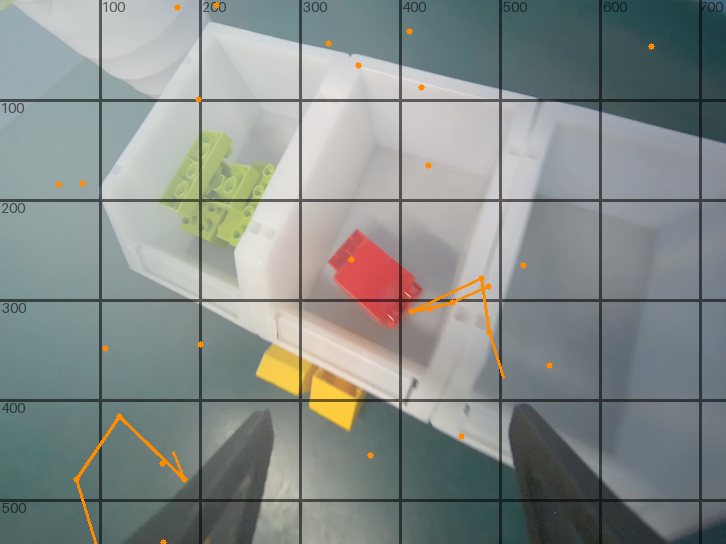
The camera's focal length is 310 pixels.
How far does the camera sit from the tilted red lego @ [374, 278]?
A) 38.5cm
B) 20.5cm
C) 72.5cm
B)
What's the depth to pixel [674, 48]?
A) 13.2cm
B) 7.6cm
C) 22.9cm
C)
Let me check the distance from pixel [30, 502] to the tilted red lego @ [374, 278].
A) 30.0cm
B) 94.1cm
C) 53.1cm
A)
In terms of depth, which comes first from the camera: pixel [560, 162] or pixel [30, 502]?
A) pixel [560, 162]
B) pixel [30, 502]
A)
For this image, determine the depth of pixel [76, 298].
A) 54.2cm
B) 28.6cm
B)
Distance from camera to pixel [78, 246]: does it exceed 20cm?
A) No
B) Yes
B)
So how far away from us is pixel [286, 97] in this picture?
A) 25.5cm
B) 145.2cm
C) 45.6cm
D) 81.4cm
A)
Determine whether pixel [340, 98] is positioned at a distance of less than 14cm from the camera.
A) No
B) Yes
A)
